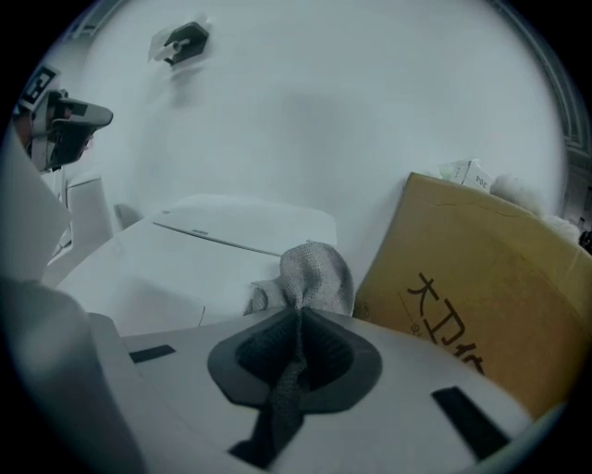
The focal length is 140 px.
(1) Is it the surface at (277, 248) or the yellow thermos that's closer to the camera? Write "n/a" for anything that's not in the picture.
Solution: n/a
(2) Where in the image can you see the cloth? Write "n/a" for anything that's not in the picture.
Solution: (312, 271)
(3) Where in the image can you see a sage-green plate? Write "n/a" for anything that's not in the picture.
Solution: n/a
